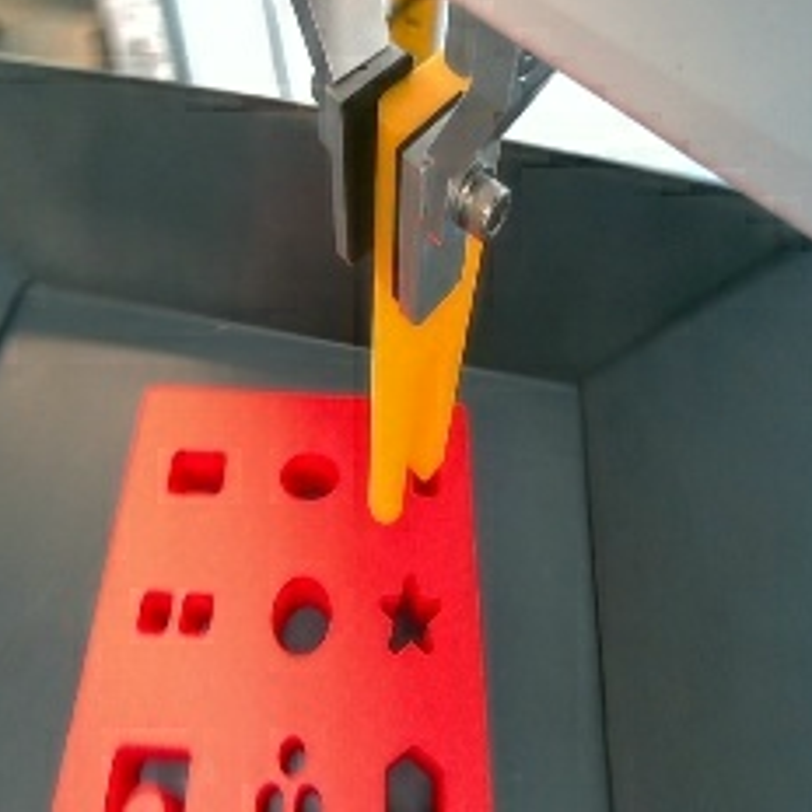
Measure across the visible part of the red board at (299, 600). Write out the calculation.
Actual span ≈ 22.8 cm
Opposite edges: (99, 600), (477, 600)
Span in pixels = 477 - 99 = 378 px
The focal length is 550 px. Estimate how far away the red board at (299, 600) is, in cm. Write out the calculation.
Depth = focal length · actual span / span in pixels = 550 · 22.8 / 378 = 33.2 cm
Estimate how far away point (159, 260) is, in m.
0.453
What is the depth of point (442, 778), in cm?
29.5
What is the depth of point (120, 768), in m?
0.295
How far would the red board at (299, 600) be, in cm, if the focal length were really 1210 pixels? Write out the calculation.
Depth = focal length · actual span / span in pixels = 1210 · 22.8 / 378 = 73.0 cm
